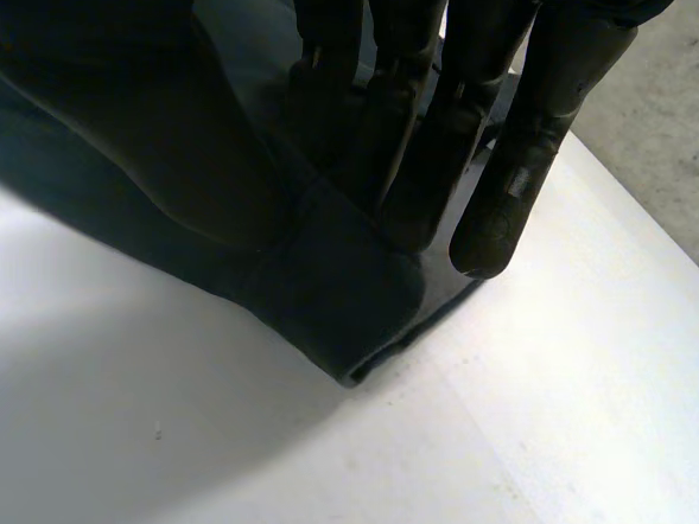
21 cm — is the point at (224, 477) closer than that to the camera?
Yes
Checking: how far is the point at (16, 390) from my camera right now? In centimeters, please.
9.3
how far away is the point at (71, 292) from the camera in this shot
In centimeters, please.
11.2
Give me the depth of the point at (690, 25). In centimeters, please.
53.8
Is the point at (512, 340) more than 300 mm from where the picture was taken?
No
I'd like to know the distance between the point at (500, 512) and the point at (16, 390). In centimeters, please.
13.7
